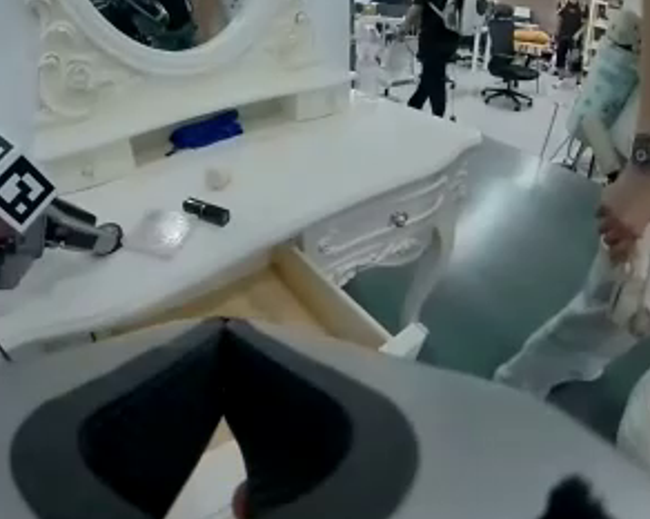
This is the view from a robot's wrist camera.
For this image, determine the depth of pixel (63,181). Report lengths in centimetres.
Close to 45.8 cm.

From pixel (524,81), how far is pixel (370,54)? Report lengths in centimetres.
Roughly 473.3 cm in a straight line.

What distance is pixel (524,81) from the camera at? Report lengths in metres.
Looks like 4.157 m.

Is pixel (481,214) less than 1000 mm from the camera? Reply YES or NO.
NO

